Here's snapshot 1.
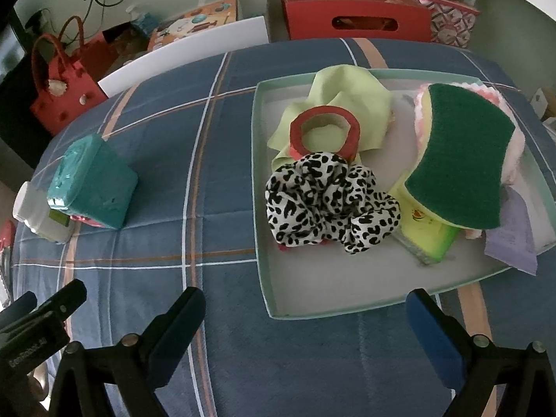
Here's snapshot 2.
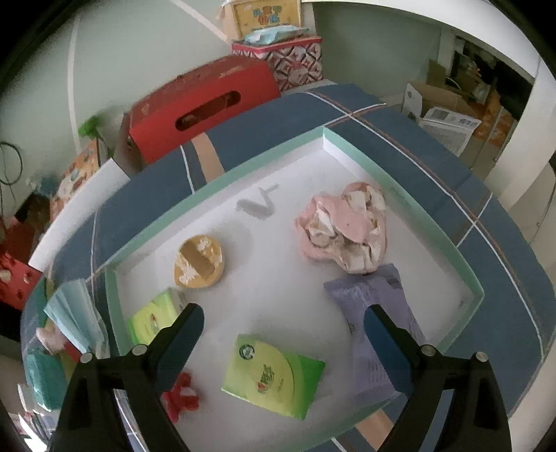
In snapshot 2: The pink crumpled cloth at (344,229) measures 6.9 cm across.
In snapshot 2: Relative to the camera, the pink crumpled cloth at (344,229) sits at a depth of 15.0 cm.
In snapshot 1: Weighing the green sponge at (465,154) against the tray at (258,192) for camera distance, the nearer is the green sponge.
